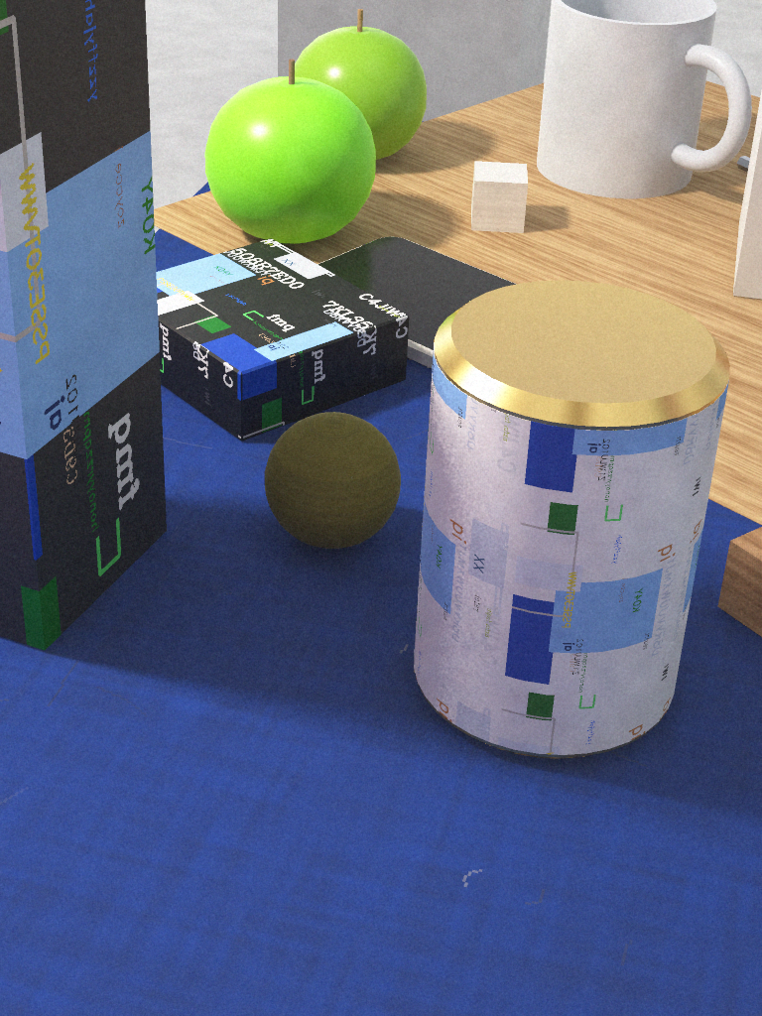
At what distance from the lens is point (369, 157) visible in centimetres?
68.9

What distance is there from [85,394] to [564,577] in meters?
0.145

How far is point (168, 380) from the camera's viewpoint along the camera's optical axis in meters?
0.598

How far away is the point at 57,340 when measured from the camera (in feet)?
1.421

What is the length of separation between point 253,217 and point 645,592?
330 millimetres

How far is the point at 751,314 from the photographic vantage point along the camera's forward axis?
67.2 cm

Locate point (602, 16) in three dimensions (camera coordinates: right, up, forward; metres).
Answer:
(0.108, 0.239, 0.794)

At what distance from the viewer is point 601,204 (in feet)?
2.501

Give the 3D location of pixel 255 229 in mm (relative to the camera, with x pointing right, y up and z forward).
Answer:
(-53, 118, 692)

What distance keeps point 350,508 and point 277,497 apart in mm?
24

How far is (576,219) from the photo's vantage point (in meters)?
0.747

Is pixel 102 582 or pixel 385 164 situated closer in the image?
pixel 102 582

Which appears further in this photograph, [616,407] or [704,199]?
[704,199]

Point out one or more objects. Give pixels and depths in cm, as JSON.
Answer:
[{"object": "ball", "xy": [332, 480], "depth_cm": 49.2}, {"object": "box", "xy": [272, 337], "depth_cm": 57.9}]

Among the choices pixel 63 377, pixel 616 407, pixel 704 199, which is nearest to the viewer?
pixel 616 407

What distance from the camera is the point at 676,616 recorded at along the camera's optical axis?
1.403 ft

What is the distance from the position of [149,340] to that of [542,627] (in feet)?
0.494

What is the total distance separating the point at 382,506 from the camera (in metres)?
0.501
